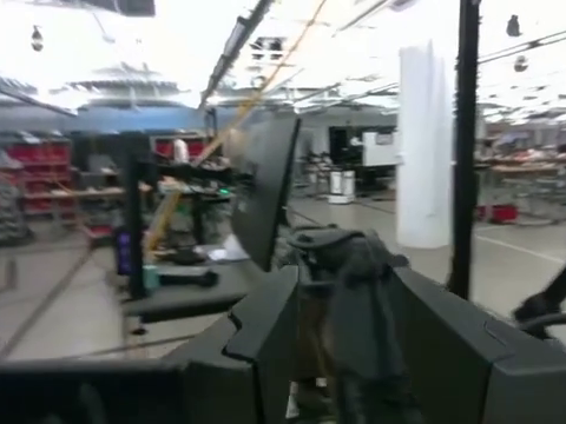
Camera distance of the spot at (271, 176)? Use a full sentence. Looking through the camera, the spot at (271, 176) is about 42.8 inches away.
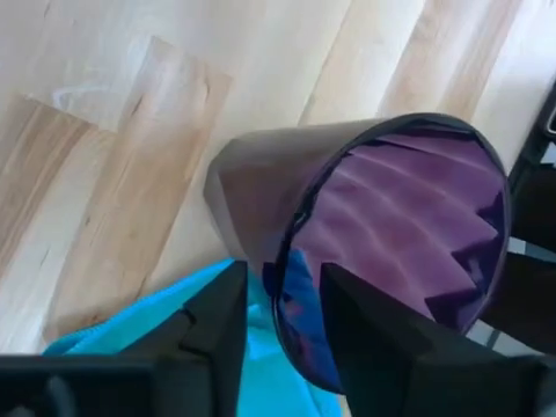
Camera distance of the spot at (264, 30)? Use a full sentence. Looking through the camera, the spot at (264, 30) is about 7.5 inches away.
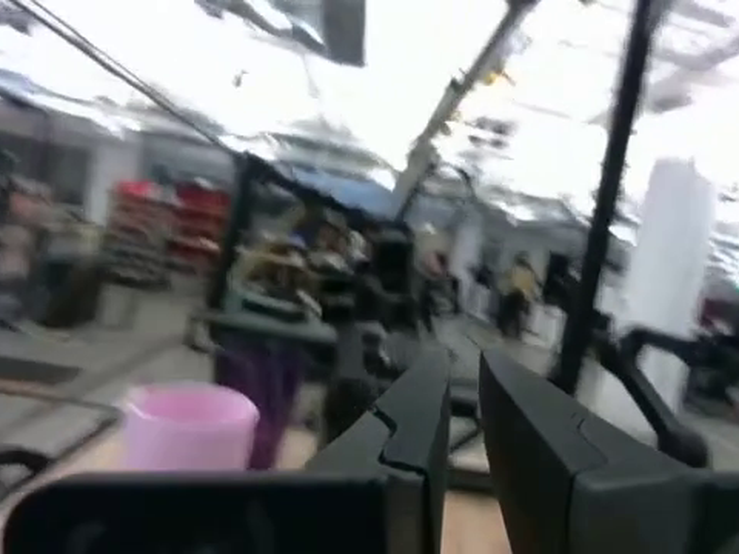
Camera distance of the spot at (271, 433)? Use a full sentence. Looking through the camera, the spot at (271, 433) is about 18.9 inches away.
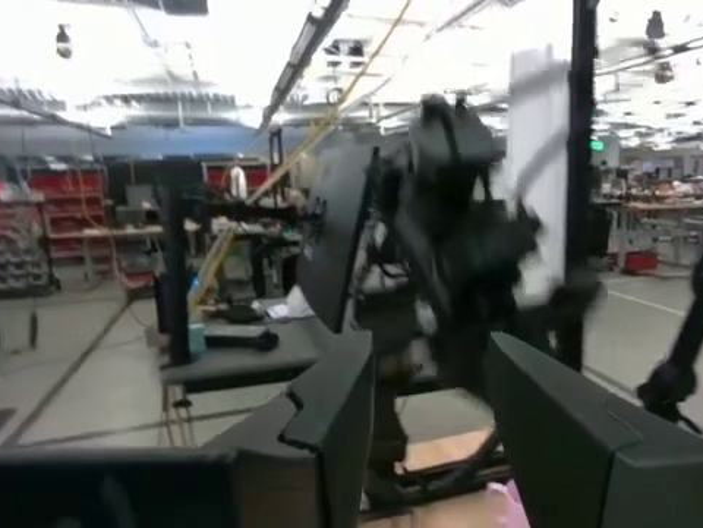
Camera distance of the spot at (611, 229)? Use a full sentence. Looking through the camera, the spot at (611, 229) is about 214.2 inches away.
